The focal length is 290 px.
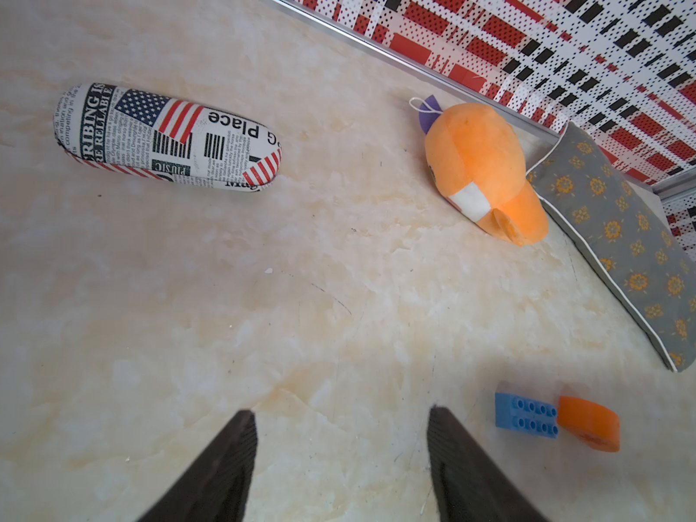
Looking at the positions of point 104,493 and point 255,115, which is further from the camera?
point 255,115

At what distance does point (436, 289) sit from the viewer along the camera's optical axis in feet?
1.097

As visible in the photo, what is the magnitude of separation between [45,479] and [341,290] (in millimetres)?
231

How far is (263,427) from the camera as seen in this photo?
8.99 inches

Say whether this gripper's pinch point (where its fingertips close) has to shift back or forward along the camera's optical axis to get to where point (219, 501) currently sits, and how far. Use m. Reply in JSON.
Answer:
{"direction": "back", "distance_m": 0.026}

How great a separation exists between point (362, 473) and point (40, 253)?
291 millimetres

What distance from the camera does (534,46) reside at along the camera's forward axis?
18.05 inches

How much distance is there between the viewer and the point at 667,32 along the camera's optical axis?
0.427 meters

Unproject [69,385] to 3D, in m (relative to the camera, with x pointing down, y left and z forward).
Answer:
(0.077, 0.184, 0.190)

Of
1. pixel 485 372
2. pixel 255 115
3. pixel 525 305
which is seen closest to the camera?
pixel 255 115

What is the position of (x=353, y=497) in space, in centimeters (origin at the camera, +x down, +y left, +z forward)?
(18.0, -0.5, 24.0)

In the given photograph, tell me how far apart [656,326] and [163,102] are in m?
0.675

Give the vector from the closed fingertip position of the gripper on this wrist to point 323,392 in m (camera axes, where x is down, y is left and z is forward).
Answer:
(0.056, 0.019, 0.158)

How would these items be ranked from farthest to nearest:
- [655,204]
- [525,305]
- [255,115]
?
[655,204]
[525,305]
[255,115]

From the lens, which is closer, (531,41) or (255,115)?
(255,115)

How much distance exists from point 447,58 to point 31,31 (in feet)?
1.674

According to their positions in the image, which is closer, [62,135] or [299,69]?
[62,135]

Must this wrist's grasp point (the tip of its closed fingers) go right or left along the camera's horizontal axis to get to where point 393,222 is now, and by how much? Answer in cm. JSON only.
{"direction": "right", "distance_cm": 5.5}

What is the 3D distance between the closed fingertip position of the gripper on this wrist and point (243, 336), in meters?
0.168

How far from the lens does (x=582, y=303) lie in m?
0.432

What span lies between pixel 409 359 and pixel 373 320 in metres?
0.052

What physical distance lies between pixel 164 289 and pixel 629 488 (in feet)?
1.828

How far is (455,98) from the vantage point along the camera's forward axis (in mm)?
459

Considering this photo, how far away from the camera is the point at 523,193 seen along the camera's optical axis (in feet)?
1.113

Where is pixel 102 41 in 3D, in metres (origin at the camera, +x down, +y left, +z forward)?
(-0.190, 0.226, 0.262)

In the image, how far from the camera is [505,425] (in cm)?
30.6

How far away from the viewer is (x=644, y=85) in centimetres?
50.1
